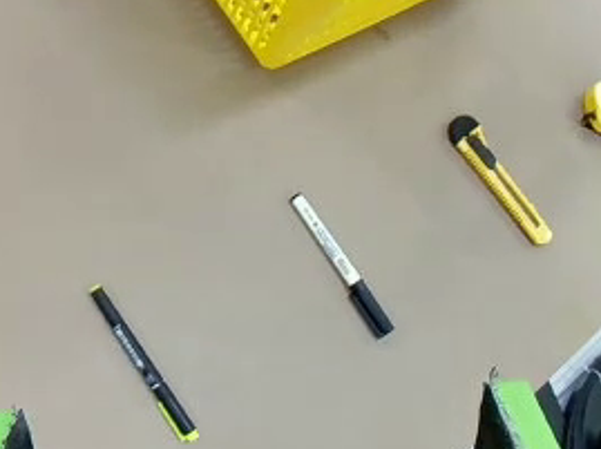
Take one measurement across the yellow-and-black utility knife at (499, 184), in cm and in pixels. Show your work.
True size ≈ 14.4 cm
Edge pixels: (455, 119), (541, 245)
Size in the image = √((541 − 455)² + (245 − 119)²) = 153 px
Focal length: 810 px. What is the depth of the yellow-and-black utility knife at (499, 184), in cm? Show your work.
Depth = focal length × true size ÷ size in the image = 810 × 14.4 ÷ 153 = 76.2 cm
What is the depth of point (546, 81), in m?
0.804
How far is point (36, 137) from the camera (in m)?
0.634
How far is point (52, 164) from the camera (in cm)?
62.9
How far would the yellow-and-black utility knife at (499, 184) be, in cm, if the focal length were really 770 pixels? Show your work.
Depth = focal length × true size ÷ size in the image = 770 × 14.4 ÷ 153 = 72.5 cm
